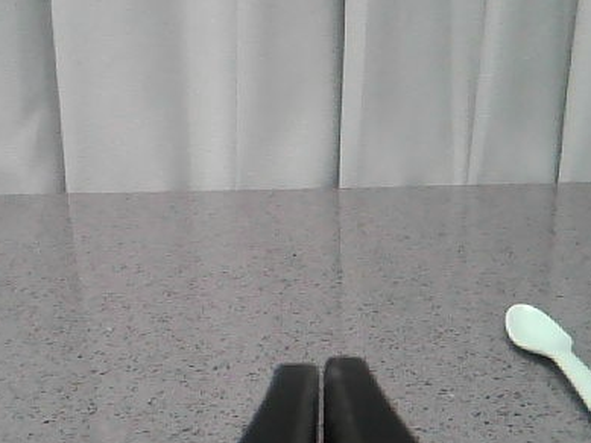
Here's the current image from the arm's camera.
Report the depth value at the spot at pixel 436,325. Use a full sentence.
In this image, the depth of the spot at pixel 436,325 is roughly 449 millimeters.
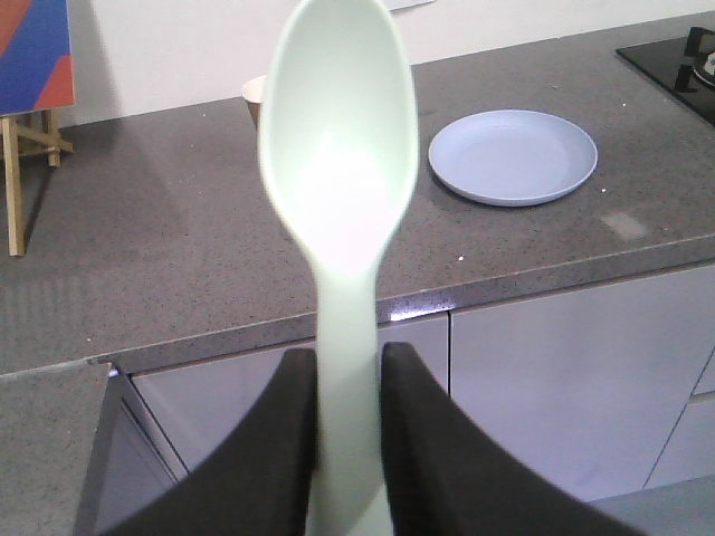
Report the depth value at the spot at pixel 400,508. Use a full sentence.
In this image, the depth of the spot at pixel 400,508 is roughly 90 millimeters.
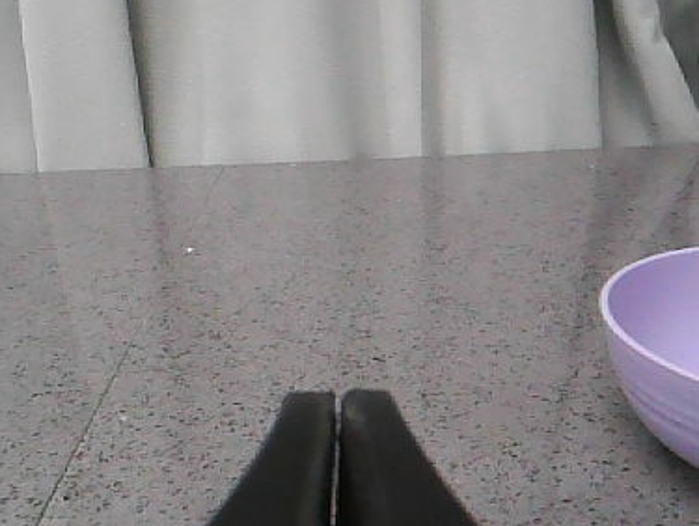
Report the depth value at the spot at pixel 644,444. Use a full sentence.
In this image, the depth of the spot at pixel 644,444 is roughly 347 millimeters.
